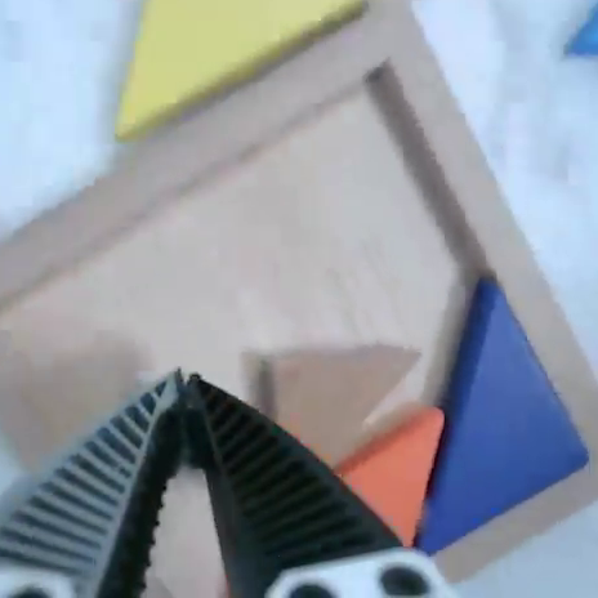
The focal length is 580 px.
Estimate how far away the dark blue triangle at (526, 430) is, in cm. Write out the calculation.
Actual size ≈ 3.1 cm
Endpoints: (444, 414), (583, 442)
Apparent size = √((583 − 444)² + (442 − 414)²) = 142 px
Depth = focal length × actual size / apparent size = 580 × 3.1 / 142 = 12.7 cm
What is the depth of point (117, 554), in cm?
8.3
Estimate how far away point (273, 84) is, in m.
0.126
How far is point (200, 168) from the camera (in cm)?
12.6
